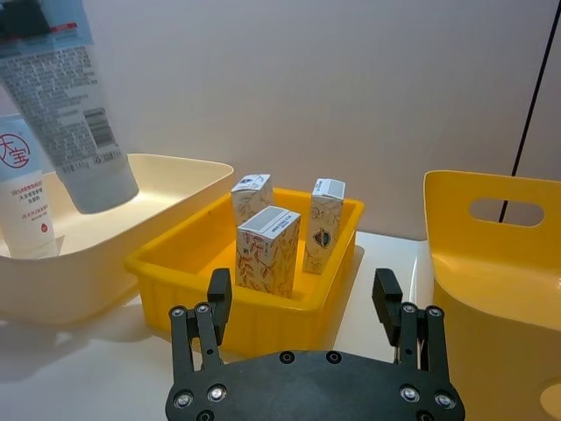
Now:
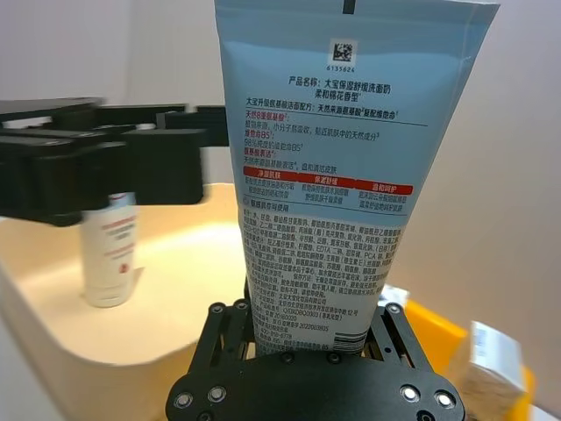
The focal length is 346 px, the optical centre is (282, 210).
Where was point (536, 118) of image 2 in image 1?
[324, 34]
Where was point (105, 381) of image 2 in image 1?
[55, 274]
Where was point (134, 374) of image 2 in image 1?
[76, 263]
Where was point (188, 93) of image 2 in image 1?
hidden
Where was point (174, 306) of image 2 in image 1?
hidden
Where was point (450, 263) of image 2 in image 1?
[306, 157]
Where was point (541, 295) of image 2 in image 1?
[364, 157]
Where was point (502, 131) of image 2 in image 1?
[307, 48]
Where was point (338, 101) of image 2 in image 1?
out of view
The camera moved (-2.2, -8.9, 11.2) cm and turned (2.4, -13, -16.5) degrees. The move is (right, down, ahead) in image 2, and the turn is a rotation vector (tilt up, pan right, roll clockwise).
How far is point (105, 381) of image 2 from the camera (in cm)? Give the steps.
In image 1: (55, 274)
Lens distortion: small
With the camera's turn undone = (55, 274) rotated by (-2.4, 13, 16.5) degrees = (143, 231)
Parallax in y = 231 - 381 = -150 px
Pixels from centre = 231 - 210 = 21 px
Depth = (focal length * move down - pixels from centre * move ahead) / parallax = (346 * (-8.9) - 21 * 11.2) / (-150) = (-3079.4 - 235.2) / (-150) = -3314.6 / (-150) = 22.1 cm
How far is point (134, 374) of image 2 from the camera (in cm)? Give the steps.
In image 1: (76, 263)
Lens distortion: small
With the camera's turn undone = (76, 263) rotated by (-2.4, 13, 16.5) degrees = (162, 227)
Parallax in y = 227 - 374 = -147 px
Pixels from centre = 227 - 210 = 17 px
Depth = (focal length * move down - pixels from centre * move ahead) / parallax = (346 * (-8.9) - 17 * 11.2) / (-147) = (-3079.4 - 190.4) / (-147) = -3269.8 / (-147) = 22.2 cm
